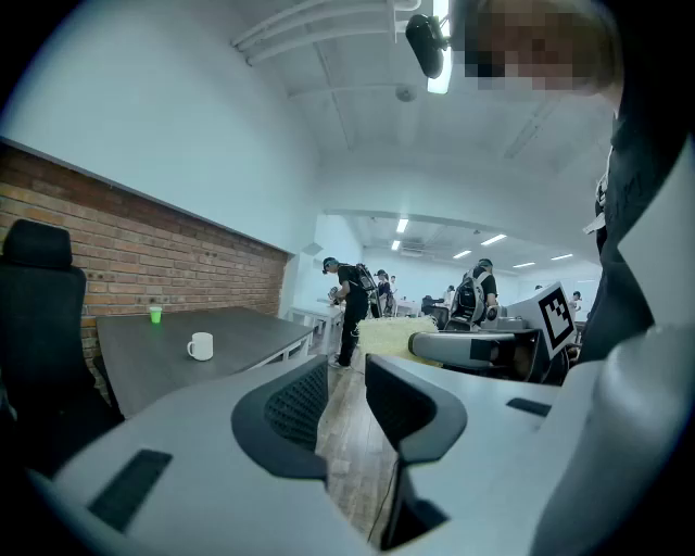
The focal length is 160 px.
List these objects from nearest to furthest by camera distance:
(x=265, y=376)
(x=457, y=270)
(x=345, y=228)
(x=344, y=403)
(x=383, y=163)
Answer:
(x=265, y=376) < (x=344, y=403) < (x=383, y=163) < (x=345, y=228) < (x=457, y=270)

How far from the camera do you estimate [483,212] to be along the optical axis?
70.96 inches

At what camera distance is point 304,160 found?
6.465 feet

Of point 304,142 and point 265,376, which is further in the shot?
point 304,142

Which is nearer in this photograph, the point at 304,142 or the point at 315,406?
the point at 315,406

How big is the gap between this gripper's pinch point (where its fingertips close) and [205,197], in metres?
1.435

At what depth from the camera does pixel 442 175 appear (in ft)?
6.365

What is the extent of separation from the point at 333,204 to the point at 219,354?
2.217 meters

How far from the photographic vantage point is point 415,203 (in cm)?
201.4

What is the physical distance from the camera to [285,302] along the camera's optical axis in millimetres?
2272

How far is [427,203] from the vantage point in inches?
77.91

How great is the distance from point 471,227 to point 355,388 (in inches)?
105.83

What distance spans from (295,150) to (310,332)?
2158mm

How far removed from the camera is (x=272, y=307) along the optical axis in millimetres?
2096

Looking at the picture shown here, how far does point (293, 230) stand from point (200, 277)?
1.291m

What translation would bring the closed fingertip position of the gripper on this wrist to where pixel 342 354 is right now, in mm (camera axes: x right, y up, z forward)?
(-92, -1068, 2193)

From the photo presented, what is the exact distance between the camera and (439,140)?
180.6cm

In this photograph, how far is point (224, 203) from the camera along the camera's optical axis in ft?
3.460

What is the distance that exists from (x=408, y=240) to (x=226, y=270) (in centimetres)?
480.5

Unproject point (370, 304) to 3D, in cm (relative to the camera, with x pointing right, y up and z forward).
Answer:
(31.5, -36.6, 228.1)

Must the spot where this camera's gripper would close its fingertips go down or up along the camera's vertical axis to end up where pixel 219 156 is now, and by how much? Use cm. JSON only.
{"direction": "up", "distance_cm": 97.2}

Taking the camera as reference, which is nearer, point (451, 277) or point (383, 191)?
point (383, 191)

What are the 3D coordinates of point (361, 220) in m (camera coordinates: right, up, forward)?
(0.344, 1.563, 4.315)

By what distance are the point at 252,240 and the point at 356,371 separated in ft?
7.370

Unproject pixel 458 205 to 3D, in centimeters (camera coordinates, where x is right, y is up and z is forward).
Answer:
(149.1, 98.7, 188.4)

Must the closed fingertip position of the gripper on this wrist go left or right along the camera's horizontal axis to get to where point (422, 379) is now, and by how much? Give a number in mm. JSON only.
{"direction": "right", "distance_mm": 26}

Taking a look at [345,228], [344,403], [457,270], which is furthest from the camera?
[457,270]
